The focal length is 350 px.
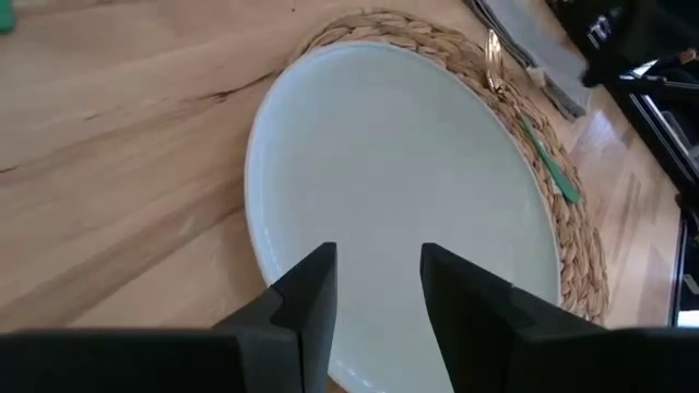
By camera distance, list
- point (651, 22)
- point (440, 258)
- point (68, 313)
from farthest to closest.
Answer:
point (651, 22)
point (68, 313)
point (440, 258)

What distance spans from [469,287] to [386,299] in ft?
0.499

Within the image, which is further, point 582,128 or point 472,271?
point 582,128

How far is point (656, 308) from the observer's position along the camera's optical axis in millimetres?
429

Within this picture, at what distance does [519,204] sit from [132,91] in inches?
12.02

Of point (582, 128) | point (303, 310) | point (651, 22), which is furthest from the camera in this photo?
point (582, 128)

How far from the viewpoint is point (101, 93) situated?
18.6 cm

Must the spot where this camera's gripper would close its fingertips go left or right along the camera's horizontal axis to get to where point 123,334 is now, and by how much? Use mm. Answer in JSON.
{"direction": "left", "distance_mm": 32}

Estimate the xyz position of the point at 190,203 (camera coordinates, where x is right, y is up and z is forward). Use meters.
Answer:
(-0.088, -0.002, 0.191)

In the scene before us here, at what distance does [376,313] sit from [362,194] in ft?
0.247

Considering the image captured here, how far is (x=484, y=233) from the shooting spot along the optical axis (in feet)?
0.913

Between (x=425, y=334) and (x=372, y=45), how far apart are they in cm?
21.3

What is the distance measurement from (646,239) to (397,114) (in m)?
0.441

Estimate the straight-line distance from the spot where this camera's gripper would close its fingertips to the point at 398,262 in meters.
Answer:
0.126

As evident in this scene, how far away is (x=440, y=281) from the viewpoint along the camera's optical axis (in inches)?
3.51

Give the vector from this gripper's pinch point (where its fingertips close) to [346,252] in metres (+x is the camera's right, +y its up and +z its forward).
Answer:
(-0.013, -0.013, 0.107)

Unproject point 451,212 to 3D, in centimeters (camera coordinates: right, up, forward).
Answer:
(7.6, -1.0, 26.9)

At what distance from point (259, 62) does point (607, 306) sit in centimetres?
41.1

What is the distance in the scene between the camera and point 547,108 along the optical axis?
457mm

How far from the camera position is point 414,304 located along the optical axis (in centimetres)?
23.0

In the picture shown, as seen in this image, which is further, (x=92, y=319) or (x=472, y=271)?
(x=92, y=319)

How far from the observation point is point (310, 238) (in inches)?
8.18

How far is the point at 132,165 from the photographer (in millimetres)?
183

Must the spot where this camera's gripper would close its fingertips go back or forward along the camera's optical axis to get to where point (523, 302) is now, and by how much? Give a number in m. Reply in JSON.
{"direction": "back", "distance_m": 0.041}

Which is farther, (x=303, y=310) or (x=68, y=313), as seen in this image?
(x=68, y=313)

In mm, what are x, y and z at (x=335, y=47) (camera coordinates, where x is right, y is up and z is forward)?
(-11, 107, 248)

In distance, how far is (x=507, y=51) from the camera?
452 mm
